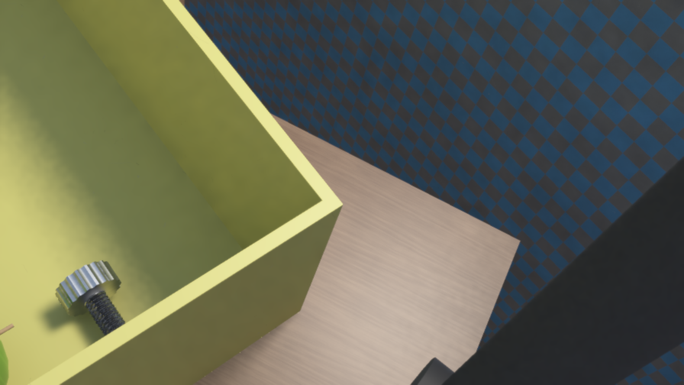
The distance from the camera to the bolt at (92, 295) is 0.51 meters.
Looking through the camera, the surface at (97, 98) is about 0.60 meters away.
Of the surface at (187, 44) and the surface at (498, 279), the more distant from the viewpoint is the surface at (498, 279).
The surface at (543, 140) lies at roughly 0.87 meters from the camera.
